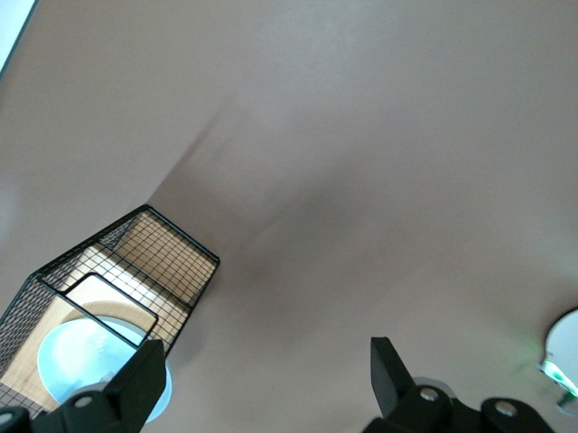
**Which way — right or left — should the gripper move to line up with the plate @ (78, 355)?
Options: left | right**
left

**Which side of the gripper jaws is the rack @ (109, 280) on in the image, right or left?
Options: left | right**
left

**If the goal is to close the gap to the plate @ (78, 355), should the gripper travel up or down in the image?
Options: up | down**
down

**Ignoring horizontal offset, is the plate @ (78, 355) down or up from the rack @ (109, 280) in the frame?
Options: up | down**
down

